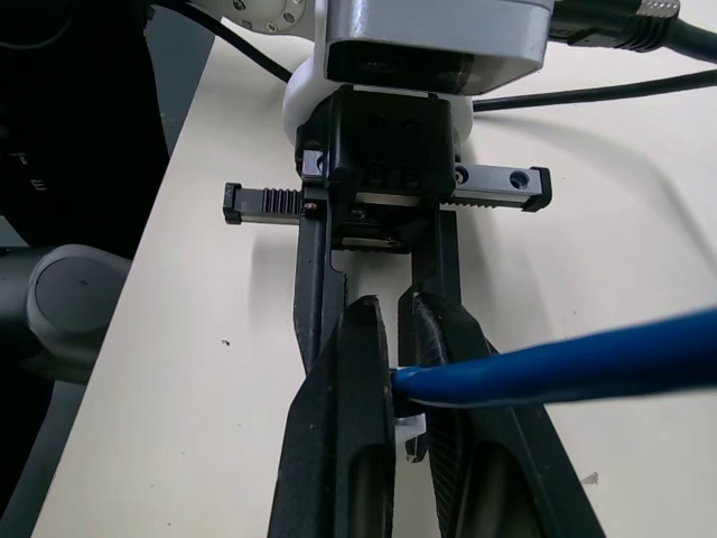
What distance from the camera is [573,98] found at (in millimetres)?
219

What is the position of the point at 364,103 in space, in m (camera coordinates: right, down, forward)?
(0.003, -0.046, 0.124)

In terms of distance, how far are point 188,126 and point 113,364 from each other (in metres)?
0.123

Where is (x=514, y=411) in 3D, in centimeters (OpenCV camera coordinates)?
(2.3, 2.1, 6.3)

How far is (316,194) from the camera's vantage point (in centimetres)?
13.1

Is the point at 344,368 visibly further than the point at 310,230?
No

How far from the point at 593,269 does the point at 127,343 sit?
0.622ft

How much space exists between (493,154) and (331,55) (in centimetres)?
14.8

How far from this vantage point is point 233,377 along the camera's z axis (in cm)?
15.7

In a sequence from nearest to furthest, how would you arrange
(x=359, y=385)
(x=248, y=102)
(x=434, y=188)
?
(x=359, y=385) → (x=434, y=188) → (x=248, y=102)

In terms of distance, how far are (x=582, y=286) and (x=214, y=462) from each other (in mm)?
156

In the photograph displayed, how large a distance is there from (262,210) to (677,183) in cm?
19.5

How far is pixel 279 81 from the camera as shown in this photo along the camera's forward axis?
9.16 inches

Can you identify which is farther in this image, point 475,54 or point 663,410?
point 663,410

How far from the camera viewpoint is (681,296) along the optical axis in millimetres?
181

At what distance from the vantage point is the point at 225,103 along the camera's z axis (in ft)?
0.745

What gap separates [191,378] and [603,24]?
0.515 feet

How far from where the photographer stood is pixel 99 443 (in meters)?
0.147

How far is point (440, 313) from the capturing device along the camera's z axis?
0.082 m

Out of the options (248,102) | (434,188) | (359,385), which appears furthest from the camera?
(248,102)

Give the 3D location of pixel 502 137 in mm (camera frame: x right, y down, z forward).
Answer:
(74, -65, 219)

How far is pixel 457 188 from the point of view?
13.4 cm
